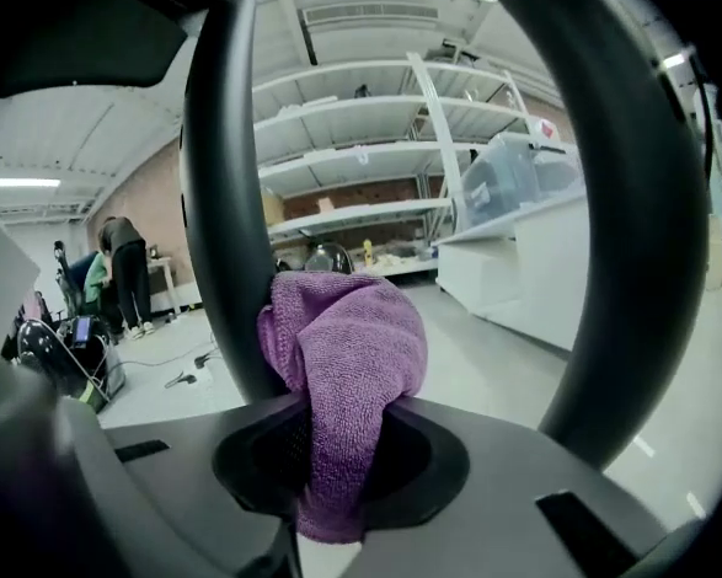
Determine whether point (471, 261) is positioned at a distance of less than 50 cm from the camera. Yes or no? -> no
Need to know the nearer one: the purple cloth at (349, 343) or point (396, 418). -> point (396, 418)
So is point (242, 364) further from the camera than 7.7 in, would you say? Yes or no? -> no
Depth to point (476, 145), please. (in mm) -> about 1117 mm
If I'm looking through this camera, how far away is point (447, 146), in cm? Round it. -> about 111 cm
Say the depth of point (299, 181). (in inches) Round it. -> about 57 in
